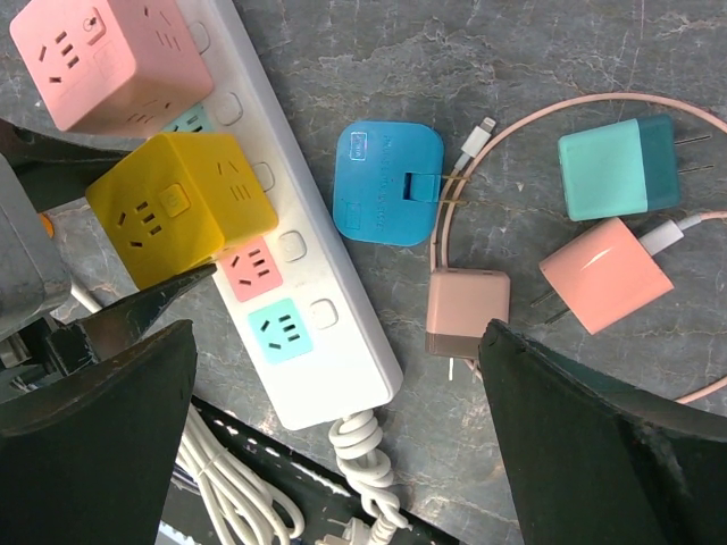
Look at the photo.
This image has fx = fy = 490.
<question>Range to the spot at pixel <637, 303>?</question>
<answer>around 23.1 cm</answer>
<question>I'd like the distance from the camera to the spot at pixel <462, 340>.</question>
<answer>around 25.5 cm</answer>
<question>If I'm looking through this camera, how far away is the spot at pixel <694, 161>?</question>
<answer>around 23.5 cm</answer>
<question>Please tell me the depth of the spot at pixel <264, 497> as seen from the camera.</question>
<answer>around 33.3 cm</answer>
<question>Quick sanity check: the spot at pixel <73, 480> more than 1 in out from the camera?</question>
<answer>yes</answer>
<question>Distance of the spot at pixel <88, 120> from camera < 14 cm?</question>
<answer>no</answer>
